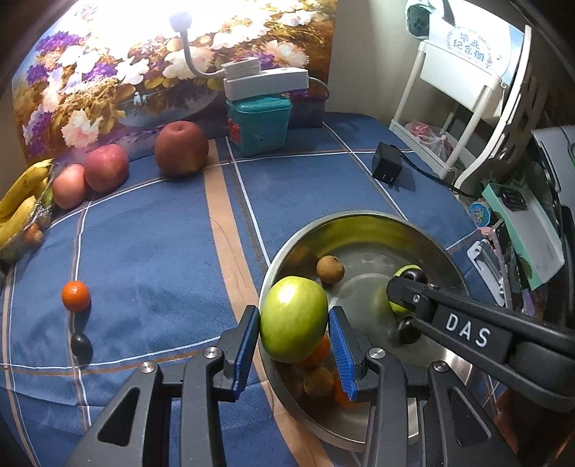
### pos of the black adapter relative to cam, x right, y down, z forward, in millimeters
143, -131, 289

